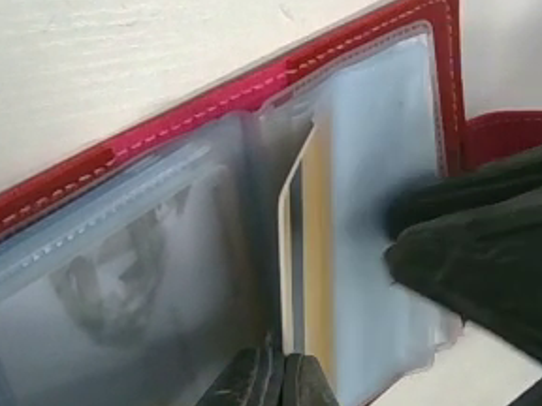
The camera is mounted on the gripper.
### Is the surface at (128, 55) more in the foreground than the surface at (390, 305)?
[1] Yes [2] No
[1]

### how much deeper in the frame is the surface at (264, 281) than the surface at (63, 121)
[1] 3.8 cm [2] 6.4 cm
[1]

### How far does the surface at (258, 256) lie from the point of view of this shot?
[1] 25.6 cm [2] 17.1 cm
[2]

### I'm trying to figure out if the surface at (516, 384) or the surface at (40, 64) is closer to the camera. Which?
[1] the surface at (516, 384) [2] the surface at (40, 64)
[2]

